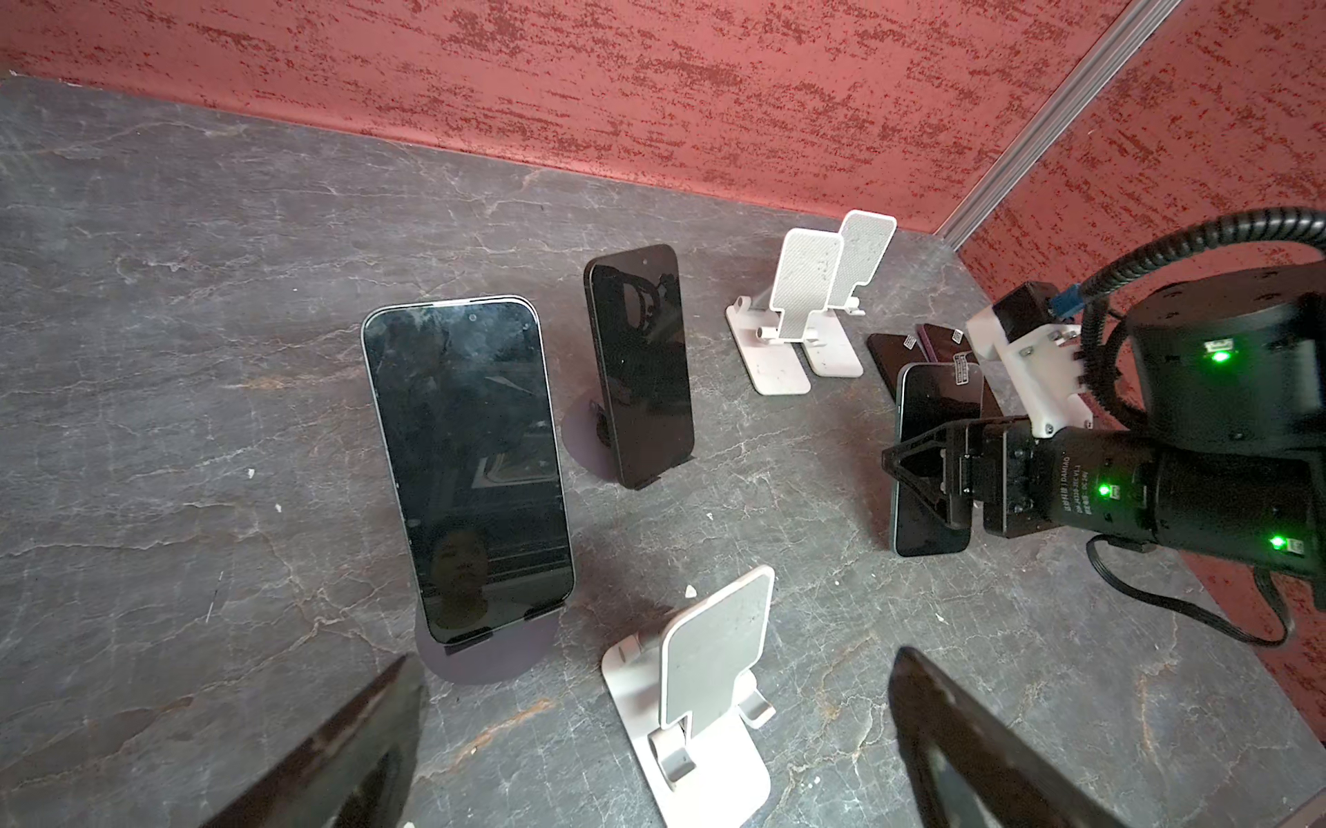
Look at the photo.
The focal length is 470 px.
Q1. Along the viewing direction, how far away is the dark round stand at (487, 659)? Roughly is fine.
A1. 27 centimetres

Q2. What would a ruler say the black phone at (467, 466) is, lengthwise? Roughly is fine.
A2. 15 centimetres

